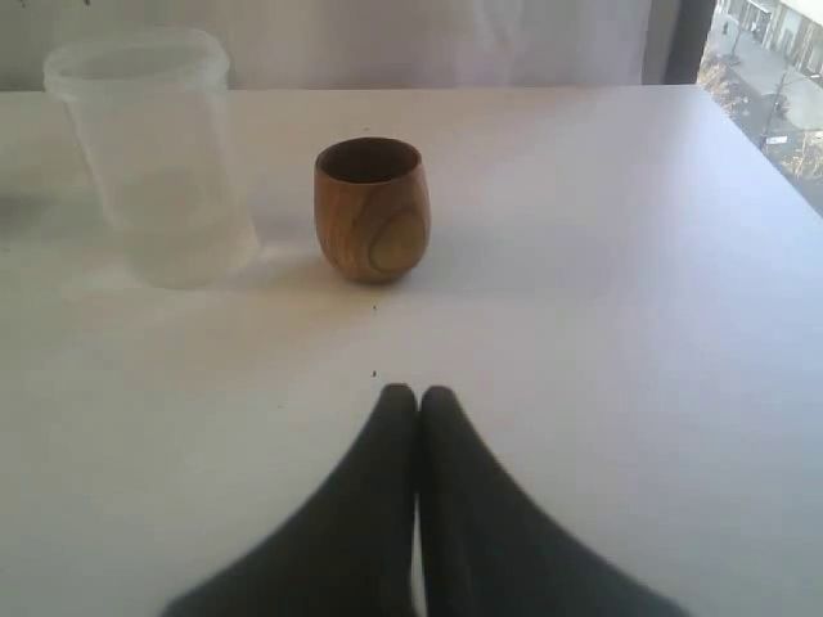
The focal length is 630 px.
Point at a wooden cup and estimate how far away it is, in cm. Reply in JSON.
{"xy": [370, 208], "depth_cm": 41.2}
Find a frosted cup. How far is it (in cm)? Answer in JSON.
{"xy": [154, 154], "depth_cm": 39.6}
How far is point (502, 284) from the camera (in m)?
0.458
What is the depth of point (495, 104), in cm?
74.0
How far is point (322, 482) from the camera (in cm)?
32.4
